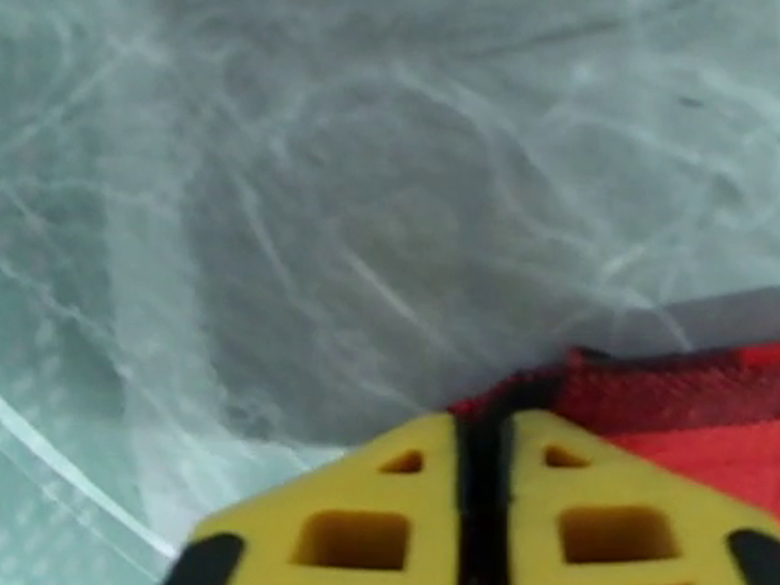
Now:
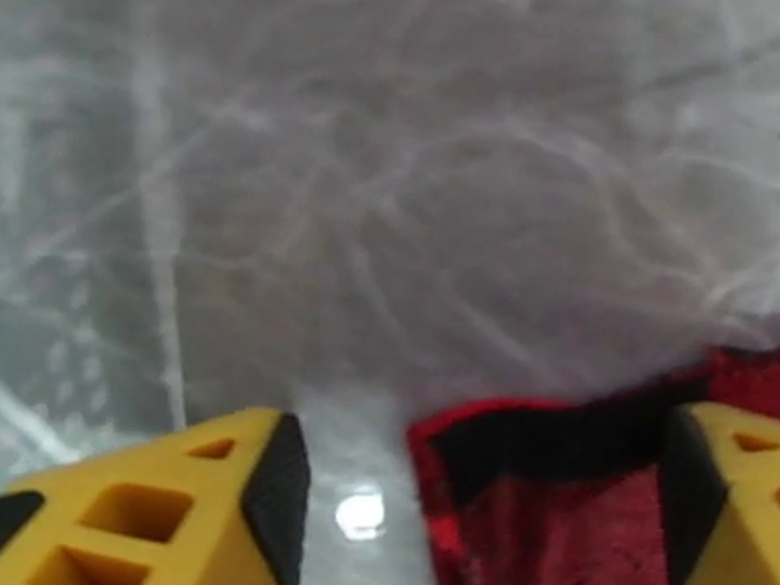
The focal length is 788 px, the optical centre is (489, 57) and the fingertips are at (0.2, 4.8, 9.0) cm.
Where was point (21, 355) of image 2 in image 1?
out of view
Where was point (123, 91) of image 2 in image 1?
[42, 25]
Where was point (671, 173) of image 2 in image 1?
[562, 132]
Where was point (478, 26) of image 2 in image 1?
out of view
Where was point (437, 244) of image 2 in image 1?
[324, 190]
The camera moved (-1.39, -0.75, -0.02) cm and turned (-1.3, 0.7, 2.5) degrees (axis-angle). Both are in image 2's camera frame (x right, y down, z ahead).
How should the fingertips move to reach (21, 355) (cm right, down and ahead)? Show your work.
In image 1: out of view, so can't triangulate
Estimated depth ≈ 9.0 cm
Right of the camera ≈ -6.7 cm
Down from the camera ≈ 4.3 cm
Offset = (right, down, depth) - fingertips = (-6.7, 4.3, 9.0) - (0.2, 4.8, 9.0) = (-6.9, -0.5, 0.0) cm
Between the fingers? no
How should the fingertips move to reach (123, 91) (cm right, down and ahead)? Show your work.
In image 1: (42, 25)
Lens distortion: too large to triangulate
Estimated depth ≈ 8.6 cm
Right of the camera ≈ -4.3 cm
Down from the camera ≈ 0.4 cm
Offset = (right, down, depth) - fingertips = (-4.3, 0.4, 8.6) - (0.2, 4.8, 9.0) = (-4.5, -4.4, -0.4) cm
Between the fingers? no
